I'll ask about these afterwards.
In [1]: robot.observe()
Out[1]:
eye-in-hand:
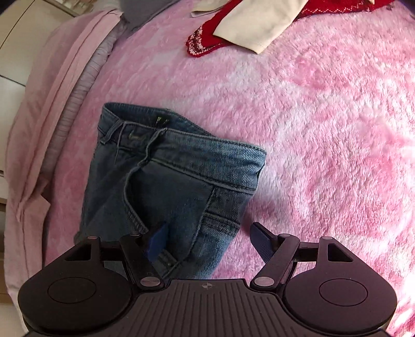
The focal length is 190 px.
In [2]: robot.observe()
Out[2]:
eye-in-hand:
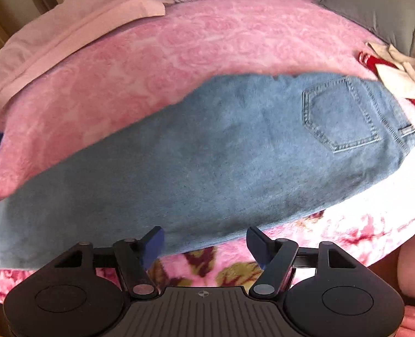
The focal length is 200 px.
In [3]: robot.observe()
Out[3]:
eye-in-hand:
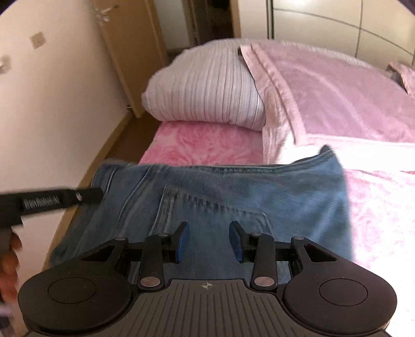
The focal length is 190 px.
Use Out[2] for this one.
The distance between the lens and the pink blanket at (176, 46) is 0.46 m.
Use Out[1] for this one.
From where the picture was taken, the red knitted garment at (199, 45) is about 0.24 m away.
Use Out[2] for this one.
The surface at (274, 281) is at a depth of 0.06 m.
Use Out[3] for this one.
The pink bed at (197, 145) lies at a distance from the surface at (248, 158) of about 0.14 m.
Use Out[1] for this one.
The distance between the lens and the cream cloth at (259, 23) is 0.19 m.
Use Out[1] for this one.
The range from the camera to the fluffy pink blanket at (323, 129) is 0.14 m.
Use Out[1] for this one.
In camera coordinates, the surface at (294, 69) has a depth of 0.17 m.
